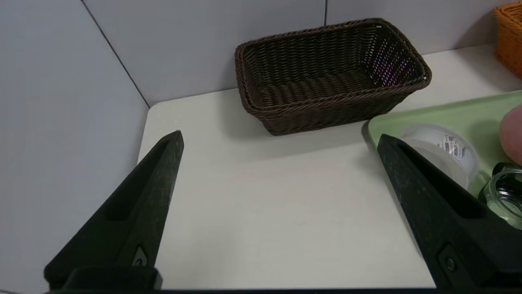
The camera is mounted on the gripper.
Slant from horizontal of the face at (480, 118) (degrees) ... 1°
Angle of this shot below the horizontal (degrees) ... 51°
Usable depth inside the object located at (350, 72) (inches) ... 3.7 inches
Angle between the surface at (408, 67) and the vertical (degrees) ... 15°
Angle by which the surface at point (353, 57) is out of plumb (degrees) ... 4°
